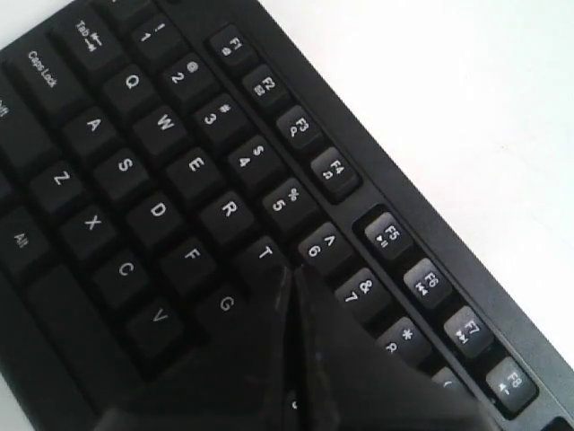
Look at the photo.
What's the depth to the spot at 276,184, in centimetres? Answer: 15.0cm
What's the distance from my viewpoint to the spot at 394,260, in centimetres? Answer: 14.4cm
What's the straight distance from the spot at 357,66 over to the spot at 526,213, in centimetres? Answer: 8.7cm
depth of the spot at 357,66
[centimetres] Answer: 18.1cm
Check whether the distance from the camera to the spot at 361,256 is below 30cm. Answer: yes
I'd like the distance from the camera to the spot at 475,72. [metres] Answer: 0.183m
